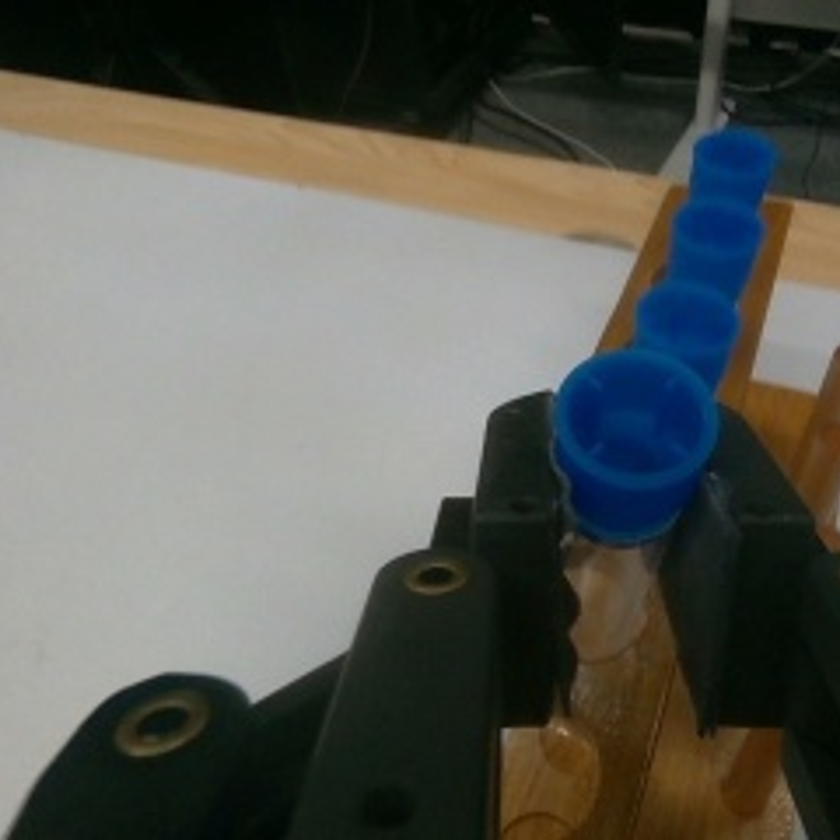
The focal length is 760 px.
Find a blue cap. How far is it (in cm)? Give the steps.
Pixel: (635, 404)
Opposite edges: (635, 351), (635, 540)
Size in pixels = 540 - 351 = 189 px
Real size: about 2.2 cm
Depth = focal length * real size / size in pixels = 760 * 2.2 / 189 = 8.8 cm
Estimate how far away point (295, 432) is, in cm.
27.5
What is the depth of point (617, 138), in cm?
169.4
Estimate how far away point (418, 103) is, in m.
1.597
